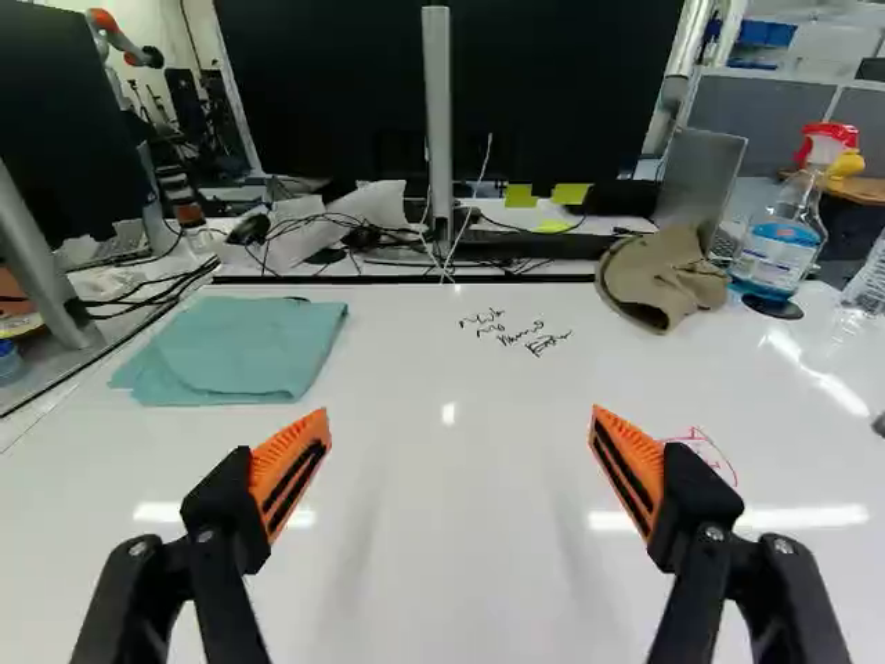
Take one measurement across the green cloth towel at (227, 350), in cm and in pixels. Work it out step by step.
Real span ≈ 25.8 cm
Opposite edges: (139, 353), (331, 348)
Apparent span = √((331 − 139)² + (353 − 348)²) = 192 px
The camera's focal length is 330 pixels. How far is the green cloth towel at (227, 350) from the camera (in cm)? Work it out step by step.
Distance = focal length × real span / apparent span = 330 × 25.8 / 192 = 44.3 cm
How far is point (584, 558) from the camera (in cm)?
25.1
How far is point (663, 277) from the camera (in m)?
0.570
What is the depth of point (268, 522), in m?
0.125
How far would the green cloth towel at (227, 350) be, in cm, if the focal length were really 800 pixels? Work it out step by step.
Distance = focal length × real span / apparent span = 800 × 25.8 / 192 = 107.5 cm
